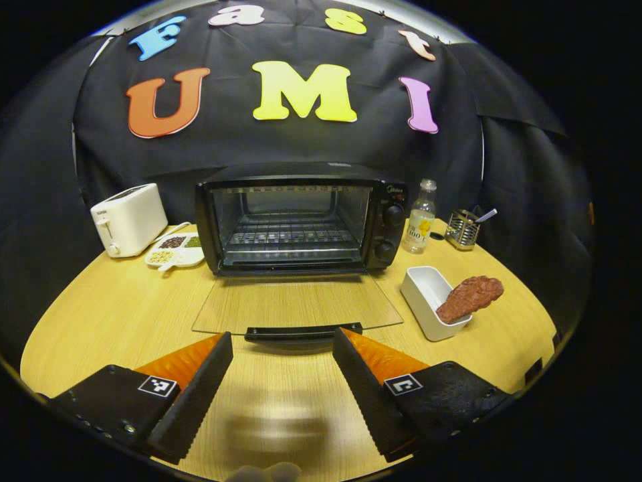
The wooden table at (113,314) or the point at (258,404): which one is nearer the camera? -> point at (258,404)
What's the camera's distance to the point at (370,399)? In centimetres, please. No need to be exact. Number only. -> 7
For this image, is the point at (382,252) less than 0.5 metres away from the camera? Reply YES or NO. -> YES
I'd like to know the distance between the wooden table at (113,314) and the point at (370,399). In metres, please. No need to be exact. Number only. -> 0.39
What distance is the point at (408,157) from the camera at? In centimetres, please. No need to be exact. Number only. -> 69
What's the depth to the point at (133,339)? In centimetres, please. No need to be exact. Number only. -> 18
